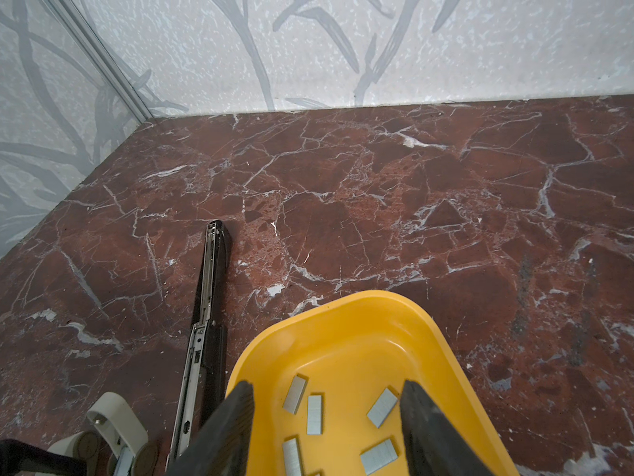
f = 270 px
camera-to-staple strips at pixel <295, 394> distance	24.2 cm
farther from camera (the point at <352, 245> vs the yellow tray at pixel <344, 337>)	the point at <352, 245>
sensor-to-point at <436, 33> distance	42.3 cm
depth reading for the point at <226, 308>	32.3 cm
